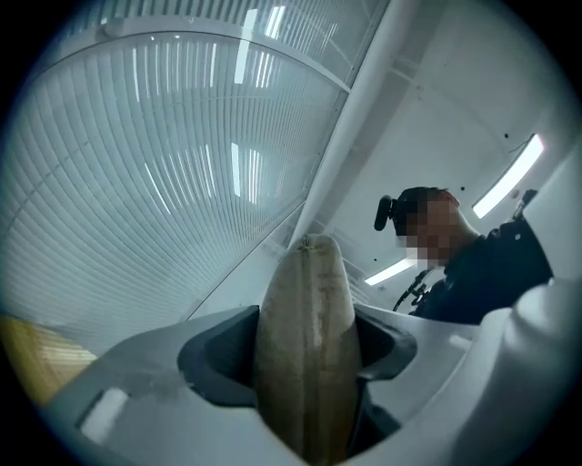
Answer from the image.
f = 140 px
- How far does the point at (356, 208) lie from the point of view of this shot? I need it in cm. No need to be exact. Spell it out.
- Two hundred thirty-four centimetres.
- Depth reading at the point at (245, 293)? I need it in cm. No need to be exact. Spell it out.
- One hundred seventy-two centimetres.
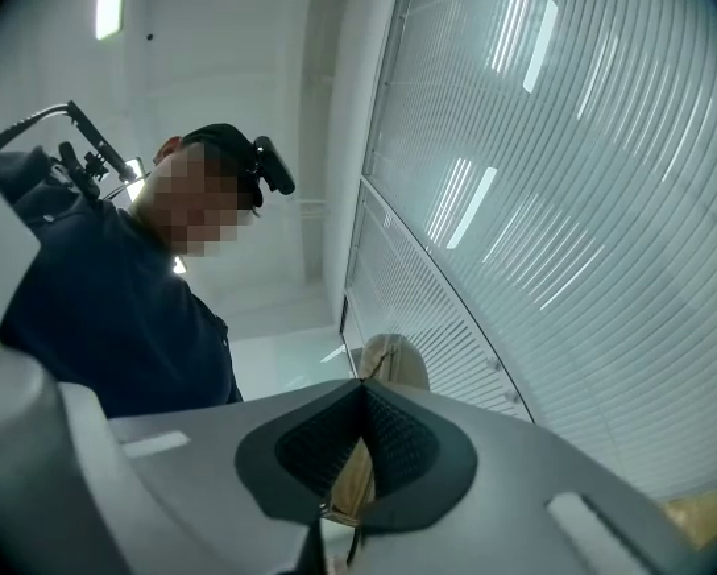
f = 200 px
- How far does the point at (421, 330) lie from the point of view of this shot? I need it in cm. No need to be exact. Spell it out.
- Eighty-three centimetres.
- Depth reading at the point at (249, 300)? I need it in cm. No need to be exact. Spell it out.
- Three hundred five centimetres.
